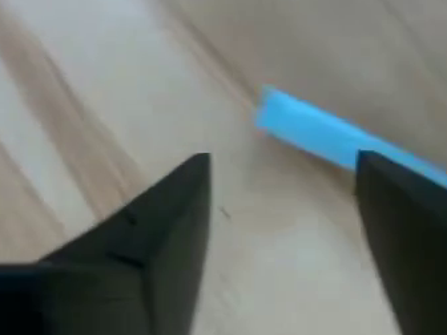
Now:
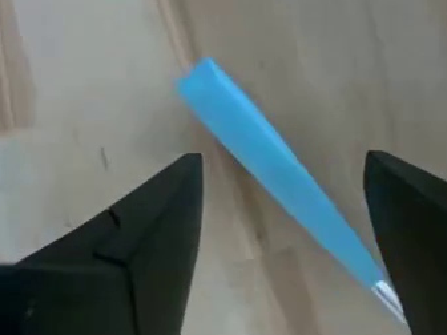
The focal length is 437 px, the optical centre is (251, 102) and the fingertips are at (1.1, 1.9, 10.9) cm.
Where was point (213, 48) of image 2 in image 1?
[266, 83]
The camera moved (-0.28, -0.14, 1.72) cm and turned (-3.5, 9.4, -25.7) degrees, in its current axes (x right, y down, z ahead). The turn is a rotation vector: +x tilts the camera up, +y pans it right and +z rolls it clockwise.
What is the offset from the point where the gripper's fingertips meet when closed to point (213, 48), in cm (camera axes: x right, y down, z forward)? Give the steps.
Same point in image 1: (266, 83)
Lens distortion: small
Without the rotation = (266, 83) rotated by (3.5, -9.4, 25.7) degrees = (209, 49)
Disparity in x = 209 - 213 = -4 px, too small to triangulate
Depth: about 14.6 cm
Right of the camera = (x - centre x) * depth / focal length = (213 - 251) * 14.6 / 437 = -1.3 cm
Down from the camera = (y - centre y) * depth / focal length = (48 - 102) * 14.6 / 437 = -1.8 cm
From the fingertips = (right, down, depth) - fingertips = (-1.3, -1.8, 14.6) - (1.1, 1.9, 10.9) = (-2.4, -3.7, 3.7) cm
If I closed now, would that point be between the fingertips? no
